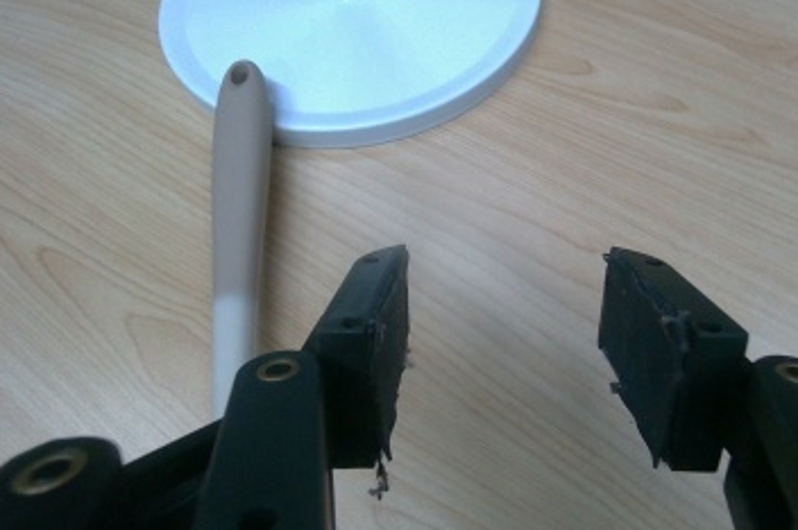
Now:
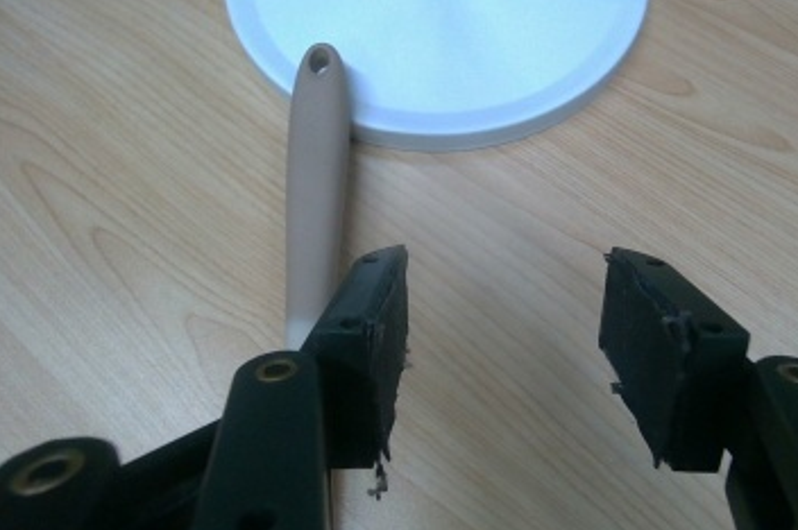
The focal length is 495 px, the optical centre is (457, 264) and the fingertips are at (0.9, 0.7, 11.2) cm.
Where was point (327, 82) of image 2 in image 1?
[248, 95]
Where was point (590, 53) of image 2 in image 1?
[492, 45]
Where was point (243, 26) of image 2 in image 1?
[176, 58]
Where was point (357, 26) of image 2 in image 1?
[275, 40]
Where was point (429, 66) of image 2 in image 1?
[344, 72]
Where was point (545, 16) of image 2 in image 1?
[449, 19]
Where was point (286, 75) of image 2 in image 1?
[213, 94]
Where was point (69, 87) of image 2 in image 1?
[18, 129]
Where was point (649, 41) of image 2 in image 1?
[548, 33]
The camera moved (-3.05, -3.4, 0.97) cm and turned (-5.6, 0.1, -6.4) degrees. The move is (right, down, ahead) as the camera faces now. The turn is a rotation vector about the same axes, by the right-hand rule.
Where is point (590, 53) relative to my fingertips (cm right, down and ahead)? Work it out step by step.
Same point in image 1: (492, 45)
Lens distortion: small
Corrected for the turn = (492, 45) rotated by (5.6, -0.1, 6.4) degrees = (521, -10)
Shift in x = 521 − 590 = -69 px
Pixels from centre = 521 − 457 = 64 px
Depth = (focal length × move right − pixels from centre × move ahead) / shift = (495 × (-3.05) − 64 × 0.97) / (-69) = (-1509.75 − 62.08) / (-69) = -1571.83 / (-69) = 22.8 cm
Right of the camera = (x − centre x) × depth / focal length = (590 − 457) × 22.8 / 495 = 6.1 cm
Down from the camera = (y − centre y) × depth / focal length = (53 − 264) × 22.8 / 495 = -9.7 cm
Offset = (right, down, depth) − fingertips = (6.1, -9.7, 22.8) − (0.9, 0.7, 11.2) = (5.2, -10.4, 11.6) cm
Between the fingers? no
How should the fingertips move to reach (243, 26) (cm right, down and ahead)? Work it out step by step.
Same point in image 1: (176, 58)
Lens distortion: small
Corrected for the turn = (176, 58) rotated by (5.6, -0.1, 6.4) degrees = (189, -34)
Shift in y = -34 − 26 = -60 px
Pixels from centre = -34 − 264 = -298 px
Depth = (focal length × move down − pixels from centre × move ahead) / shift = (495 × (-3.4) − (-298) × 0.97) / (-60) = (-1683 − (-289.06)) / (-60) = -1393.94 / (-60) = 23.2 cm
Right of the camera ≈ -10.1 cm
Down from the camera ≈ -11.3 cm
Offset = (right, down, depth) − fingertips = (-10.1, -11.3, 23.2) − (0.9, 0.7, 11.2) = (-11.0, -12.0, 12.0) cm
Between the fingers? no
